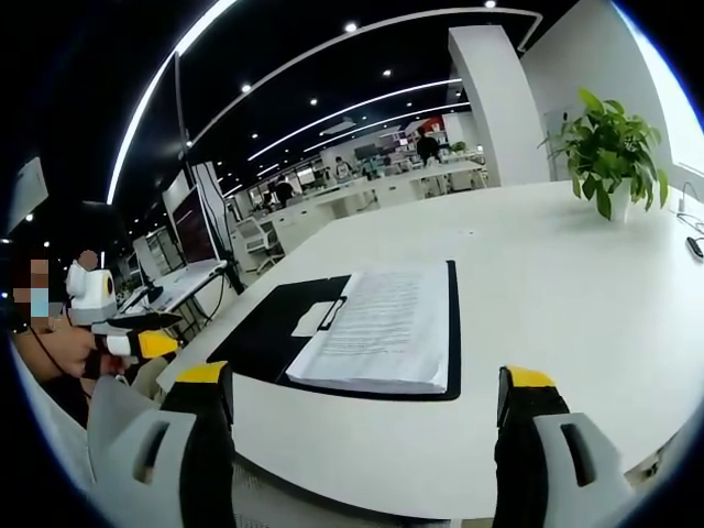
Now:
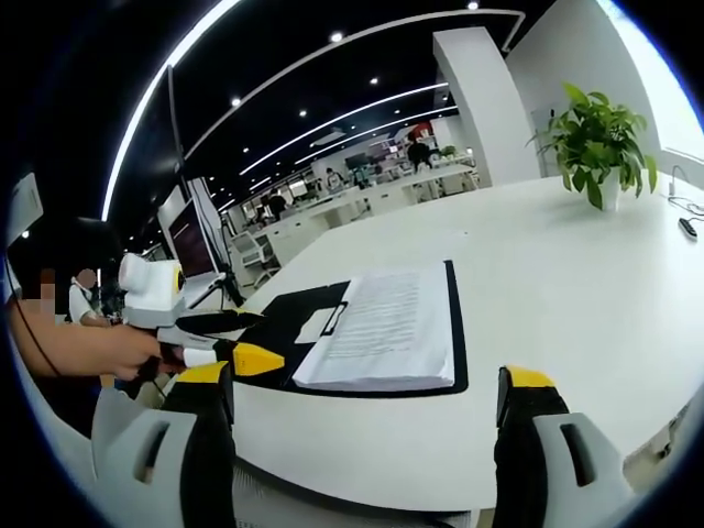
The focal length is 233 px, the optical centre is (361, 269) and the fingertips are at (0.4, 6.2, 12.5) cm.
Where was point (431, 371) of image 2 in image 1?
[424, 377]
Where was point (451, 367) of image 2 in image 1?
[444, 374]
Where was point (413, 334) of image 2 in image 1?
[408, 336]
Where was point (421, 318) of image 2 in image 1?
[419, 320]
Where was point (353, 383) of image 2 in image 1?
[346, 382]
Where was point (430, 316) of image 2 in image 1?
[428, 318]
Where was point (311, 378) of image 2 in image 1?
[305, 374]
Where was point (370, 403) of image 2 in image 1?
[363, 403]
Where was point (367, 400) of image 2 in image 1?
[361, 400]
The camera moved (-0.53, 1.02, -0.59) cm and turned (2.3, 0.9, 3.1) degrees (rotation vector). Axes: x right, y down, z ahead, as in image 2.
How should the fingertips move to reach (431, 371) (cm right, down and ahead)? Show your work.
Same point in image 1: (424, 377)
Lens distortion: small
Corrected for the turn = (424, 377) rotated by (-2.3, -0.9, -3.1) degrees = (427, 385)
Disparity in y = 385 - 371 = 14 px
Pixels from centre = 385 - 269 = 116 px
Depth = (focal length * move down - pixels from centre * move ahead) / disparity = (233 * 1.02 - 116 * (-0.59)) / 14 = (237.66 - (-68.44)) / 14 = 306.1 / 14 = 21.9 cm
Right of the camera ≈ 7.4 cm
Down from the camera ≈ 10.8 cm
Offset = (right, down, depth) - fingertips = (7.4, 10.8, 21.9) - (0.4, 6.2, 12.5) = (7.0, 4.6, 9.4) cm
Is that point where the fingertips would close? no
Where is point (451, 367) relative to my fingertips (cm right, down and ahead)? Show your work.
Same point in image 1: (444, 374)
Lens distortion: noticeable, but triangulation still works here
Corrected for the turn = (444, 374) rotated by (-2.3, -0.9, -3.1) degrees = (447, 380)
Disparity in y = 380 - 367 = 13 px
Pixels from centre = 380 - 269 = 111 px
Depth = (focal length * move down - pixels from centre * move ahead) / disparity = (233 * 1.02 - 111 * (-0.59)) / 13 = (237.66 - (-65.49)) / 13 = 303.15 / 13 = 23.3 cm
Right of the camera ≈ 10.3 cm
Down from the camera ≈ 11.3 cm
Offset = (right, down, depth) - fingertips = (10.3, 11.3, 23.3) - (0.4, 6.2, 12.5) = (9.9, 5.1, 10.8) cm
Is that point where the fingertips would close? no
